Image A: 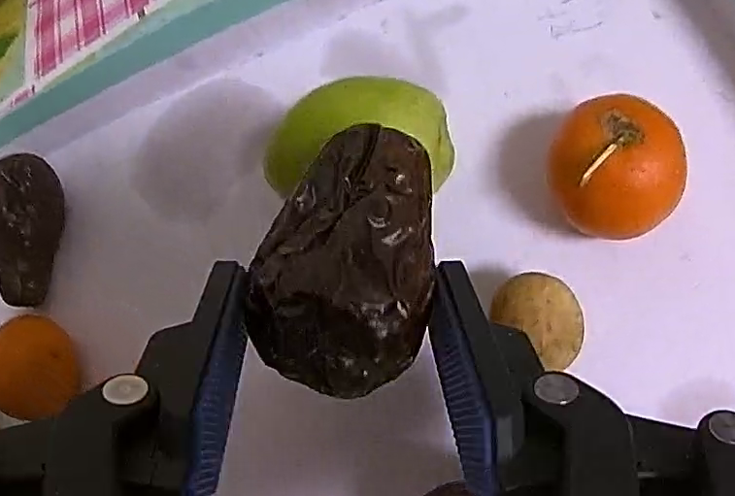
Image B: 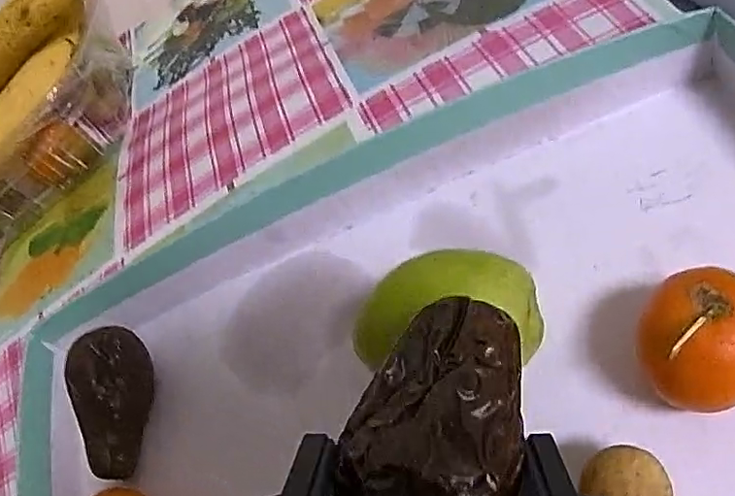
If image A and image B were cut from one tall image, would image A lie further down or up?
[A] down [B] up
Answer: A
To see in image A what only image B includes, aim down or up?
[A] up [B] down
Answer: A
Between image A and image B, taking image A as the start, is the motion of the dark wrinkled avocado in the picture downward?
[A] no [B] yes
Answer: B
